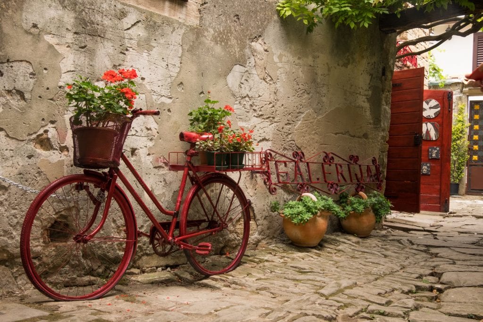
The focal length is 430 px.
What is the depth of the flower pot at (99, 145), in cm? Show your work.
Edges: (73, 148), (120, 148)
Real span ≈ 28.5 cm
Span in the image = 120 - 73 = 47 px
Distance from the camera = focal length × real span / span in the image = 430 × 28.5 / 47 = 260.7 cm
